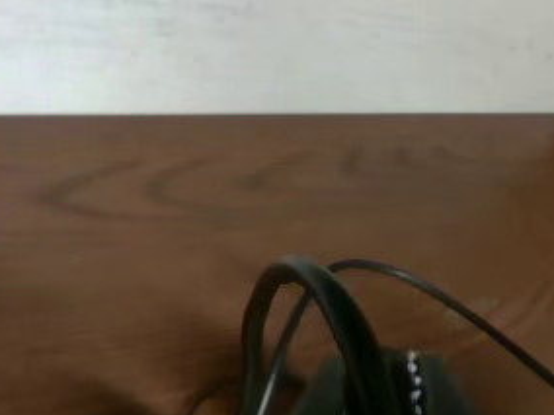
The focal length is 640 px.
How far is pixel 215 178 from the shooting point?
677 millimetres

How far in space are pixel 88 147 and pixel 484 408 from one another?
1.504 feet

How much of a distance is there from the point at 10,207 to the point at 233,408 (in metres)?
0.25

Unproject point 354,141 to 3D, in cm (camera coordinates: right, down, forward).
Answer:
(10.0, -8.5, 80.5)

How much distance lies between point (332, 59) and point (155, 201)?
0.882 ft

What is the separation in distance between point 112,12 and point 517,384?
21.08 inches

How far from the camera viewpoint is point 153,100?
69.1 centimetres

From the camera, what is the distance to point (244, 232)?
64.3 cm

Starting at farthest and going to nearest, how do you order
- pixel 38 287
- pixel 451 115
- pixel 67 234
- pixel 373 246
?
1. pixel 451 115
2. pixel 373 246
3. pixel 67 234
4. pixel 38 287

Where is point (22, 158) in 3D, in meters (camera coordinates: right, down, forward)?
(-0.224, -0.045, 0.611)

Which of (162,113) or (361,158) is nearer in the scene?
(162,113)

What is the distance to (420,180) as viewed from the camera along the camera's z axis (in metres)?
0.80

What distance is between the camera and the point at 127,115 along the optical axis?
0.69 metres

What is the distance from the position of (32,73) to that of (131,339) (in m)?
0.26

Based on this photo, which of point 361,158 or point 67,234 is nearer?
point 67,234

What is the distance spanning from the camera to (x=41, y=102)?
0.64m

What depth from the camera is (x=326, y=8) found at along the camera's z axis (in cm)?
67.6

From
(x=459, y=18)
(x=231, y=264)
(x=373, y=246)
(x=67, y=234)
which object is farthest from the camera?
(x=459, y=18)

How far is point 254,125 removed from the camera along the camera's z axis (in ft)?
2.48

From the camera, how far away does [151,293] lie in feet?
1.86

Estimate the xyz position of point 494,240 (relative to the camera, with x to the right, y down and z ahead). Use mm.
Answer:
(276, 43, 777)

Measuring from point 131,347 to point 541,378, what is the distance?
0.42 metres

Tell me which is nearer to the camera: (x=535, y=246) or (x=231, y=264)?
(x=231, y=264)
